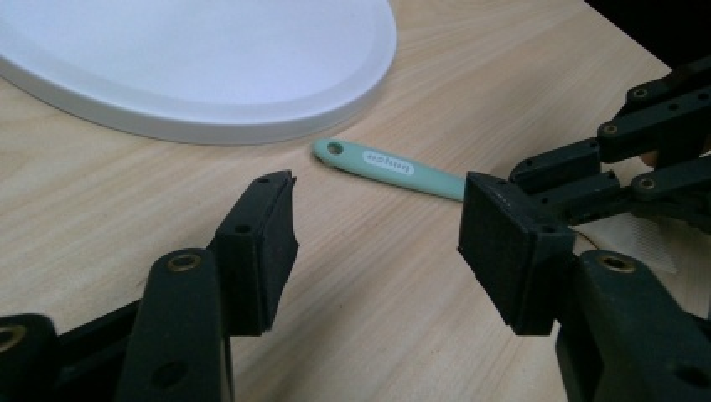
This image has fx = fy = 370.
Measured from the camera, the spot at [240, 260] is 69 mm away.
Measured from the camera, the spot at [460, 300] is 147 mm away.
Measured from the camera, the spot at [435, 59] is 234 mm away.
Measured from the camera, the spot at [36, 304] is 100 mm away.
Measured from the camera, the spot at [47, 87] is 126 mm away.
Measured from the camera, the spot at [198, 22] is 164 mm away.
